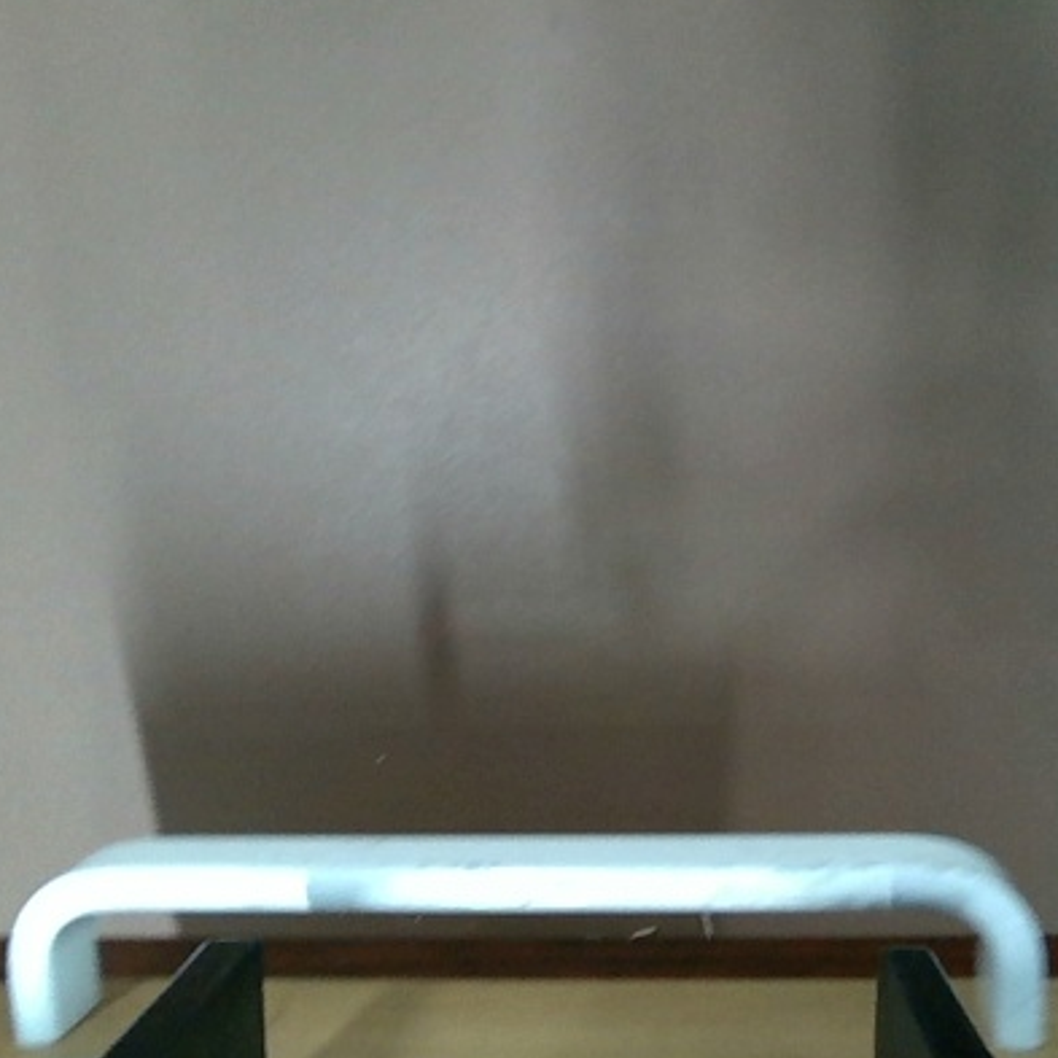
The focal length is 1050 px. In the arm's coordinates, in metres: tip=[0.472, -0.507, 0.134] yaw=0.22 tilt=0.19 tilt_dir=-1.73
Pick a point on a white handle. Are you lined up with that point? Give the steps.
White handle: at (195, 873)
Where the gripper would land: (584, 913)
Offset right in the picture ≈ -0.063 m
Offset up in the picture ≈ 0.013 m
Picture right, in the arm's axes = (cos(yaw), sin(yaw)) = (cos(0.22), sin(0.22)) = (0.976, 0.218)
Picture up, in the arm's axes = (-sin(yaw), cos(yaw)) = (-0.218, 0.976)
Move = offset right · picture right + offset up · picture up = -0.063 · (0.976, 0.218) + 0.013 · (-0.218, 0.976) = (-0.064, -0.001) m
Goal = tip + move = (0.472, -0.507) + (-0.064, -0.001) = (0.408, -0.508) m
Distance to move = √((-0.064)² + (-0.001)²) = 0.064 m
Lined up (within 0.02 m)? 0.064 ≥ 0.02, so no
